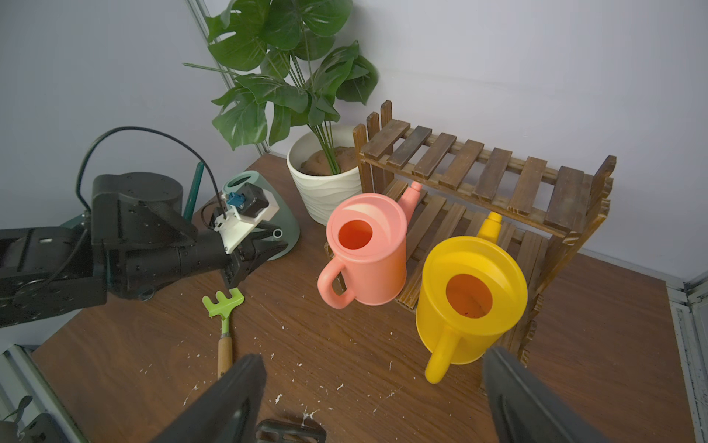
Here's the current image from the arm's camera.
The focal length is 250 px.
Q1. Should the jaws be shifted right to match up with the pink spout? (Y/N)
A1. Y

Q2. Give the straight-line distance between the yellow can and the tool tip. Round it. Tell me briefly.
A2. 6 inches.

Q3. Report the distance the pink spout lies ahead of the fingertips along the gripper's heading. Round it. Tell me briefly.
A3. 10 inches forward.

